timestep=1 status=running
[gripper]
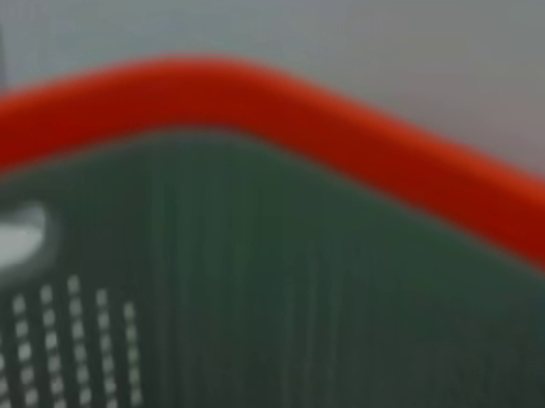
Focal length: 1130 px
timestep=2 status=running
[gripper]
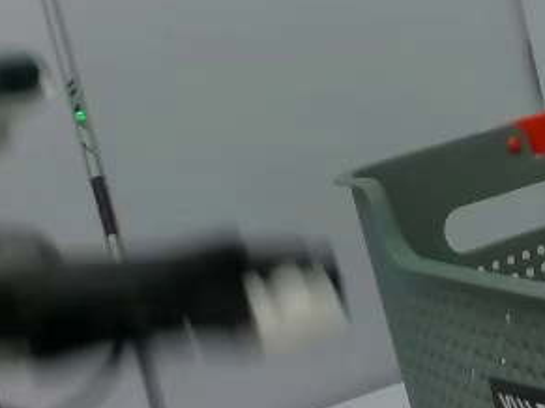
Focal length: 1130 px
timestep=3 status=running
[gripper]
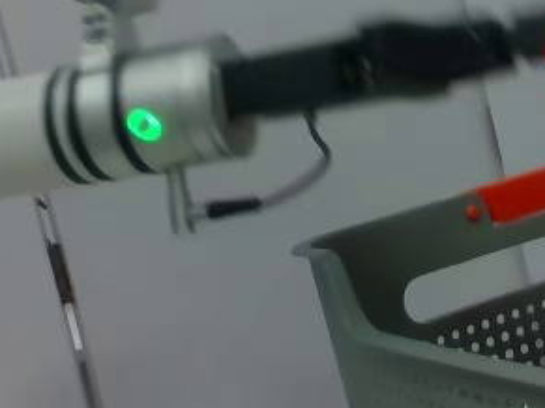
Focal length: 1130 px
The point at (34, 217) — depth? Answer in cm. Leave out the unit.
79.9
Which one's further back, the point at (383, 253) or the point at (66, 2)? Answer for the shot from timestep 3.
point at (66, 2)
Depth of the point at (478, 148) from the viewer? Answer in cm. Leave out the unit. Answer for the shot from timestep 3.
89.5
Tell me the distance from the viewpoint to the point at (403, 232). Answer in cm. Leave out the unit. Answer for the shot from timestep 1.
36.2
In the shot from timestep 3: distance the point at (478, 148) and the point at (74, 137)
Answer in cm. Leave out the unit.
45.0
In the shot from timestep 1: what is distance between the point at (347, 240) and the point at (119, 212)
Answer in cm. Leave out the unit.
8.3
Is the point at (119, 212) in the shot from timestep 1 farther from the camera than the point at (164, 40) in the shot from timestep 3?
nope
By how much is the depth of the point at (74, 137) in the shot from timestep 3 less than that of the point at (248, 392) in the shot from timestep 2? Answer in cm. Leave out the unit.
32.5
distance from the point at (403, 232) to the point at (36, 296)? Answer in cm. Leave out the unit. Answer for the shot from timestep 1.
13.1
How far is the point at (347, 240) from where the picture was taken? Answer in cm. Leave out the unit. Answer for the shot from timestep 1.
38.1
